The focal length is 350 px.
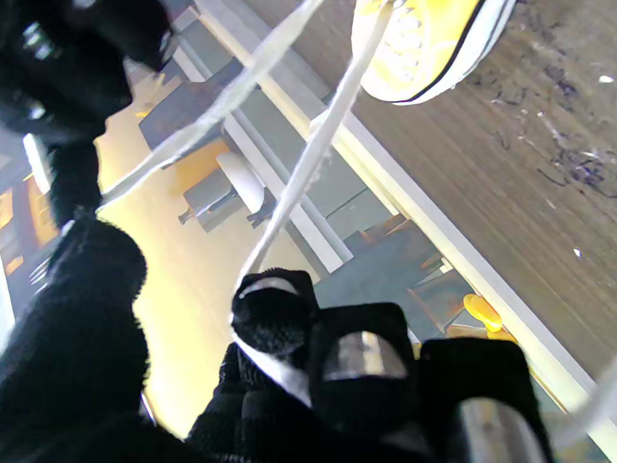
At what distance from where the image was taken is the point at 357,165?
1.858ft

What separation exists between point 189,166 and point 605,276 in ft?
2.034

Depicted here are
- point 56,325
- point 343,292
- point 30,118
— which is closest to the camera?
point 56,325

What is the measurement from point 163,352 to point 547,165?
1.873 ft

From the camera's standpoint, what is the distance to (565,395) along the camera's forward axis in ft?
1.281

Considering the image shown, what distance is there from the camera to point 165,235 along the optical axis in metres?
0.630

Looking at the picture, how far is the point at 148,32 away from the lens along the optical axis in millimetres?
140

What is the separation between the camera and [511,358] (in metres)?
0.064

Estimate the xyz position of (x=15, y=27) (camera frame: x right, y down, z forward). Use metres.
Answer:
(-0.114, -0.079, 0.138)

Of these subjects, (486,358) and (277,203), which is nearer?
(486,358)

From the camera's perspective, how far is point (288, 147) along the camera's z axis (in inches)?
24.06

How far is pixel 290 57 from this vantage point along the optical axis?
0.669 metres

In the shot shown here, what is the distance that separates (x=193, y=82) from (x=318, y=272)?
48.4cm

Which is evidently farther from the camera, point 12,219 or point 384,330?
point 12,219

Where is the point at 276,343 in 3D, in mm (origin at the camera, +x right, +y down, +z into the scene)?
(-7, 24, 75)

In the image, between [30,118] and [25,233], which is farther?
[25,233]

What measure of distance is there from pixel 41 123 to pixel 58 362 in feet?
0.449

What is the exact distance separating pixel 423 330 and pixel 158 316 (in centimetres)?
42.9

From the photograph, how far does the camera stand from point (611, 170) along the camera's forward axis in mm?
190

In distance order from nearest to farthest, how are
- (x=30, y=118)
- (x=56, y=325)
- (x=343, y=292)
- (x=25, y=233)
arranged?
(x=56, y=325) → (x=30, y=118) → (x=343, y=292) → (x=25, y=233)

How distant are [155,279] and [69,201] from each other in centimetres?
48.4

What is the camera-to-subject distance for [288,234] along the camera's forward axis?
56.0 cm

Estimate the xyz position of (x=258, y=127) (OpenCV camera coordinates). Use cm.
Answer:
(-9.2, -18.6, 64.3)
